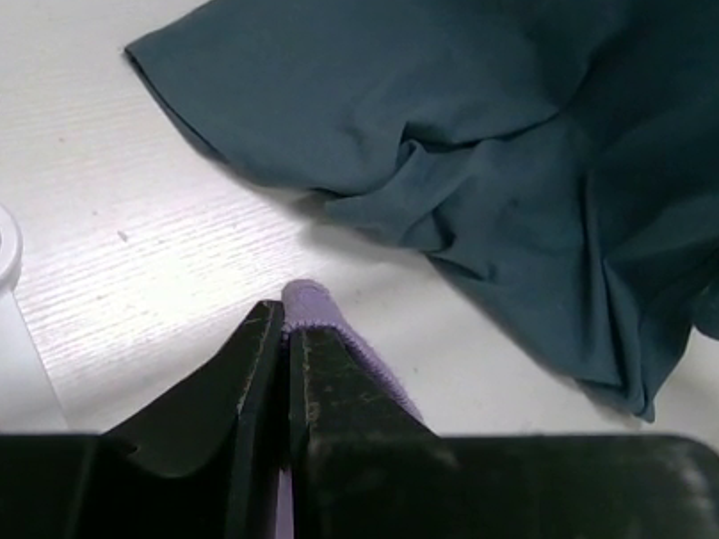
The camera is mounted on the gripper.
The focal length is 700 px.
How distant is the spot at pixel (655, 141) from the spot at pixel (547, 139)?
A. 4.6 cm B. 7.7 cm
B
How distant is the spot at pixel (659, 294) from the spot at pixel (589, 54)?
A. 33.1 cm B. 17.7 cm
B
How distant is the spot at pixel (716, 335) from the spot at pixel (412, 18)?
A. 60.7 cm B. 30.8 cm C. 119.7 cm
B
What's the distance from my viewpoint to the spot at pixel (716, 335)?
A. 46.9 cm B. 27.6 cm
A
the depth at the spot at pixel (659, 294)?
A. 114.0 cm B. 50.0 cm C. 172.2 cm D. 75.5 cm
B
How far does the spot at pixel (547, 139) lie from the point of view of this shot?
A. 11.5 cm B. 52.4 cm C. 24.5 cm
B
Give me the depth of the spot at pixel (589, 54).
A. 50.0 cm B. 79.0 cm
A
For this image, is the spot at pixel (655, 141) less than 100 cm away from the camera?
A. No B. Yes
B
